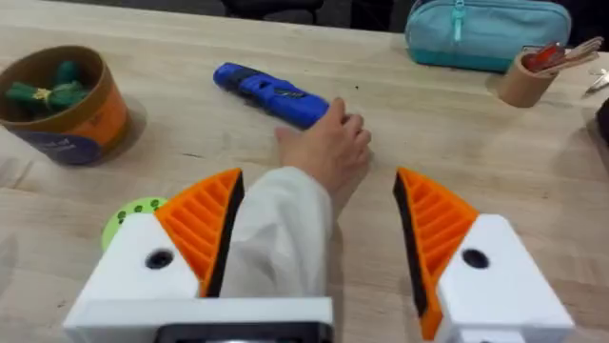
- Is the surface at (3, 50) nearer to the camera than the surface at (547, 29), or the other way round?
= surface at (547, 29)
- What is the true 3D distance from the surface at (374, 130) to the surface at (3, 50), in m? Number only.
= 0.646
- What is the depth value of the surface at (562, 132), in m? Number only.
= 0.496
- What is the depth value of the surface at (156, 127), in m? Number only.
= 0.548
- In the actual world, the surface at (156, 127) is how far from the surface at (418, 34), in m? Number only.
= 0.423
- Could you check if the surface at (418, 34) is closer to the camera than 1 meter? Write 1 for yes and 0 for no.
= 1
- Report the depth value at the surface at (374, 130). In m, please. Number only.
= 0.519
- Estimate depth: the surface at (594, 62). In m, please. Number only.
= 0.514
